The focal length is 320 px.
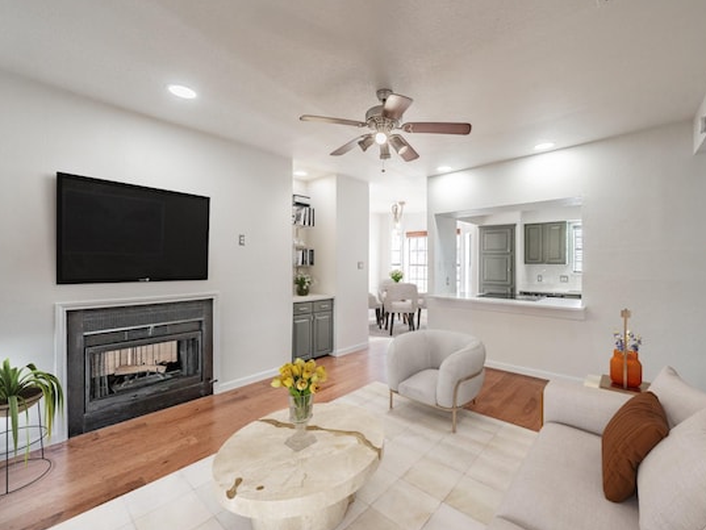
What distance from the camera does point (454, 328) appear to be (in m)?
4.69

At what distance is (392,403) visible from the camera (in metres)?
3.11

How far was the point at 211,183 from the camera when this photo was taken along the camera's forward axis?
3557 millimetres

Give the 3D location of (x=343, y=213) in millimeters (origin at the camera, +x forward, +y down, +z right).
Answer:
(5034, -792, -129)

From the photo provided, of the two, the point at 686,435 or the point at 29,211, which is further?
the point at 29,211

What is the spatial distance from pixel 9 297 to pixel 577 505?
3671 millimetres

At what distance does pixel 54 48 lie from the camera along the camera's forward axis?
216 centimetres

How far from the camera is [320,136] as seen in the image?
3453 mm

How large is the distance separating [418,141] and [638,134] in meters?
2.25

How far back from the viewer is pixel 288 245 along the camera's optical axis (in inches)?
169

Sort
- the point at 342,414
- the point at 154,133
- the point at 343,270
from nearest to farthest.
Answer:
the point at 342,414, the point at 154,133, the point at 343,270

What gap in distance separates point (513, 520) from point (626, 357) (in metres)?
1.65

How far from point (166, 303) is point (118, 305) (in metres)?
0.38

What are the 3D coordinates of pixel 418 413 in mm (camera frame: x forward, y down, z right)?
(2967, 1381, 617)

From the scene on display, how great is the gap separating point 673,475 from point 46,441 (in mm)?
3782

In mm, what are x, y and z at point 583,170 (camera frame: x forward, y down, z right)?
(3589, -1080, 2635)

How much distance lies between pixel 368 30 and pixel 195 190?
94.2 inches

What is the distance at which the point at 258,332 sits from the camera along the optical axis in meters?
3.97

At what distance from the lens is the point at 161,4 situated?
1764 millimetres

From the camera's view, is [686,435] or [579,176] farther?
[579,176]

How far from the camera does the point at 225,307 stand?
12.1ft

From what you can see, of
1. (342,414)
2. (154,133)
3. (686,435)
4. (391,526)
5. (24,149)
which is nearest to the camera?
(686,435)

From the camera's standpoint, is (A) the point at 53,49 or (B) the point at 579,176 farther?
(B) the point at 579,176
